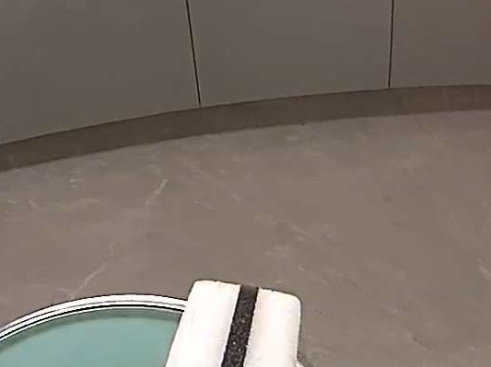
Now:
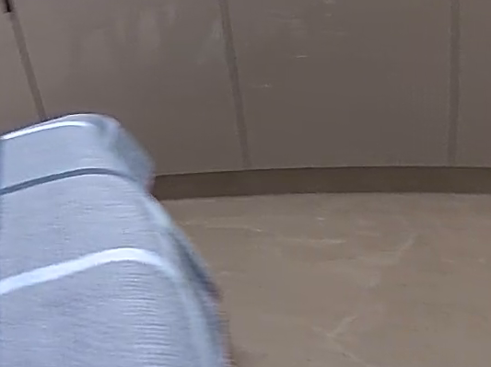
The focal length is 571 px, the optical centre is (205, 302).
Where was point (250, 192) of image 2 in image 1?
[9, 168]
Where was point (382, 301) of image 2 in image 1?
[130, 254]
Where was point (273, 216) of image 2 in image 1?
[30, 188]
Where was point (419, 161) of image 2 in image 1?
[170, 109]
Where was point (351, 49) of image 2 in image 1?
[81, 8]
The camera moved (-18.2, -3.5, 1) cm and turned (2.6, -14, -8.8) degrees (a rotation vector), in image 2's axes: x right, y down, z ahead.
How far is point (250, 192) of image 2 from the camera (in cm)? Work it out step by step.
Same point in image 1: (9, 168)
Lens distortion: too large to triangulate
Depth ≈ 122.3 cm
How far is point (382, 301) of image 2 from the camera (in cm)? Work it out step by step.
Same point in image 1: (130, 254)
Lens distortion: too large to triangulate
Depth ≈ 93.0 cm
